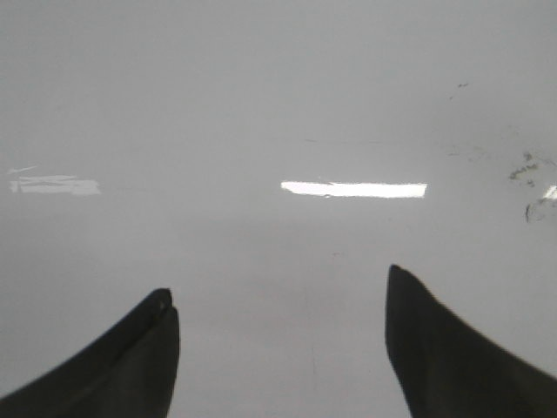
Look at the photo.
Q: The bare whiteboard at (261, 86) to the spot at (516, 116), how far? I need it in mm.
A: 220
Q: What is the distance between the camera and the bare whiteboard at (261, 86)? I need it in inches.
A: 15.1
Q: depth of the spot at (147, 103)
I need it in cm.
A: 39.3
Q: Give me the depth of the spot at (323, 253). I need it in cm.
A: 37.6
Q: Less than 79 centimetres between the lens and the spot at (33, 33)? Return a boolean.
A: True
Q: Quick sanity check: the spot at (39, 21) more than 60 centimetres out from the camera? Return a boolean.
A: False
